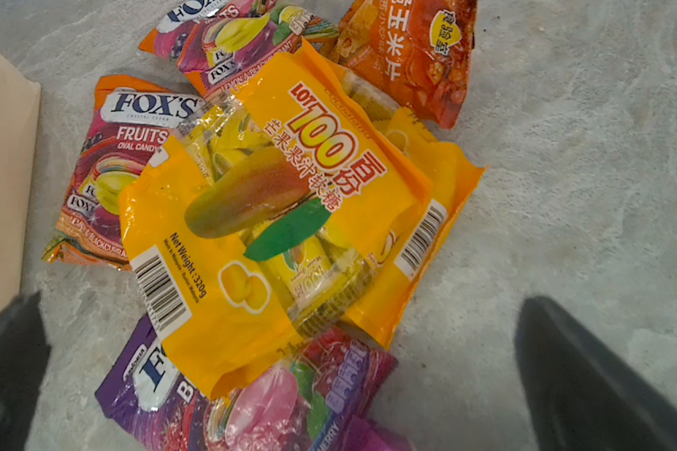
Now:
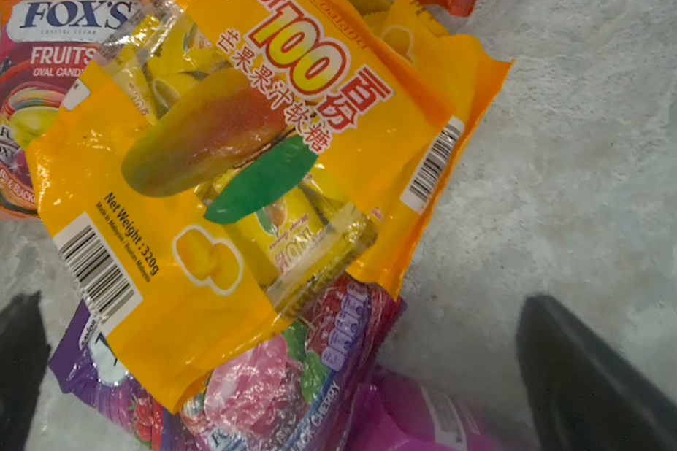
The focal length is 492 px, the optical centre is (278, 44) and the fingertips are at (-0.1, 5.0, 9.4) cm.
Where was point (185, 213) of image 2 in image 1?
[230, 251]
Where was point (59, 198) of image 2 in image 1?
[139, 231]
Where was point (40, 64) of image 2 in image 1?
[124, 140]
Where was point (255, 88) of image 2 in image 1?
[289, 162]
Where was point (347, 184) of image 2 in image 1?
[350, 235]
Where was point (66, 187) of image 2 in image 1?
[144, 224]
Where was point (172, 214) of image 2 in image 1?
[220, 251]
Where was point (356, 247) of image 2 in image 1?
[356, 283]
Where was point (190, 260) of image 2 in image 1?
[231, 287]
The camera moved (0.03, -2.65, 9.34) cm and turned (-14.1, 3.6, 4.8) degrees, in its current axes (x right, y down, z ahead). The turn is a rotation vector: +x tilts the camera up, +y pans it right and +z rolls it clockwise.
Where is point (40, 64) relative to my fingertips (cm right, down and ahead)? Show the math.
Match in image 1: (124, 140)
Lens distortion: small
Without the rotation = (124, 140) rotated by (14.1, -3.6, -4.8) degrees = (96, 32)
Parallax in x = 96 − 40 = 56 px
Pixels from centre = 96 − 278 = -182 px
Depth = (focal length × move right − pixels from centre × move ahead) ÷ parallax = (492 × 0.03 − (-182) × 9.34) ÷ 56 = (14.76 − (-1699.88)) ÷ 56 = 1714.64 ÷ 56 = 30.6 cm
Right of the camera ≈ -14.7 cm
Down from the camera ≈ 1.1 cm
From the fingertips = (right, down, depth) − fingertips = (-14.7, 1.1, 30.6) − (-0.1, 5.0, 9.4) = (-14.6, -3.9, 21.2) cm
Would the fingertips close on that exact spot? no
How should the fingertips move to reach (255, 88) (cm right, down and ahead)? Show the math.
Match in image 1: (289, 162)
Lens distortion: small, but non-square pixels can throw off triangulation
Depth by eye ≈ 22.2 cm
Right of the camera = (x − centre x) × depth ÷ focal length = (255 − 278) × 22.2 ÷ 492 = -1.0 cm
Down from the camera = (y − centre y) × depth ÷ focal length = (88 − 44) × 22.2 ÷ 492 = 2.0 cm
From the fingertips = (right, down, depth) − fingertips = (-1.0, 2.0, 22.2) − (-0.1, 5.0, 9.4) = (-0.9, -3.0, 12.8) cm
Would the fingertips close on that exact spot? no
